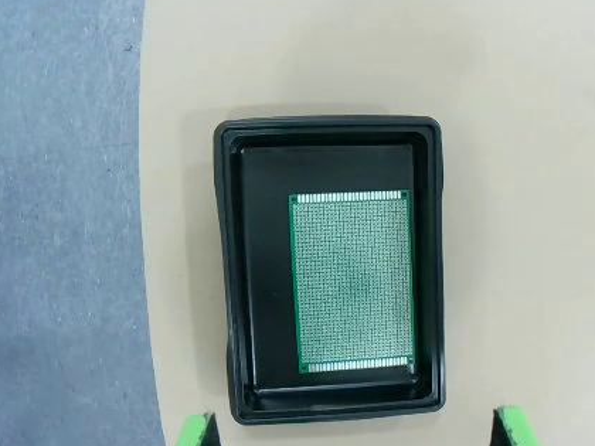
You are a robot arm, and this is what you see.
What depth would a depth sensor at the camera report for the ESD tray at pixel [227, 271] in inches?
12.0
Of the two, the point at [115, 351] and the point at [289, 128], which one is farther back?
point at [115, 351]
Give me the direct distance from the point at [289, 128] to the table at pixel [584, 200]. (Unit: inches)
8.8
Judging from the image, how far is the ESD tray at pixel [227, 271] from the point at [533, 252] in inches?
8.4
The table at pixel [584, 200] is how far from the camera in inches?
13.4
